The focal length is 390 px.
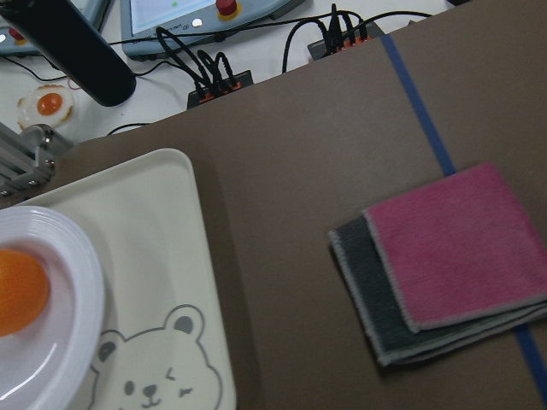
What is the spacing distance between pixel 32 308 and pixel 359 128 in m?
0.337

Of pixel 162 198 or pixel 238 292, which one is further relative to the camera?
pixel 162 198

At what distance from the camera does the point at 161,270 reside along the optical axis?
351 mm

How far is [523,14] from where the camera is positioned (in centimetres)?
37.2

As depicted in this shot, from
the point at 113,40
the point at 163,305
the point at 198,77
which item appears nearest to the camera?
the point at 163,305

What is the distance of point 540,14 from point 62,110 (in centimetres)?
59.3

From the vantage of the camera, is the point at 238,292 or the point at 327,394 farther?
the point at 238,292

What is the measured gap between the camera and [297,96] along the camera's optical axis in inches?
15.44

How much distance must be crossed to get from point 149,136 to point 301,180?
172mm

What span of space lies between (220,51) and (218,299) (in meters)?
0.375

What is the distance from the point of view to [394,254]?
30.3 centimetres

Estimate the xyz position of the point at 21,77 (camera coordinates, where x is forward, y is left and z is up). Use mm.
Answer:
(628, 403, 202)

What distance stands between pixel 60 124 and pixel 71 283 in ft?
0.973

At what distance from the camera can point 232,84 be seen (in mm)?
500

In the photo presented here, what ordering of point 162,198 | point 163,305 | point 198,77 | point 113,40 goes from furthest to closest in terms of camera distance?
point 113,40 → point 198,77 → point 162,198 → point 163,305

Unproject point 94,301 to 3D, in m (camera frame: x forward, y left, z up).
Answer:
(0.353, 0.160, -0.088)

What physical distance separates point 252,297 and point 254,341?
0.112ft

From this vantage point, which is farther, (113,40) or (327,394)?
(113,40)

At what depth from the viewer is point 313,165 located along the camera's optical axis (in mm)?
359

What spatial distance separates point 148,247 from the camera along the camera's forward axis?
0.362 metres

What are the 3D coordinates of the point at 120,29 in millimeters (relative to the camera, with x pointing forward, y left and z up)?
(617, 241, 273)

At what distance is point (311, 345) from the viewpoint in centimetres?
30.2

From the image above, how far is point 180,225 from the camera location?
36.4cm
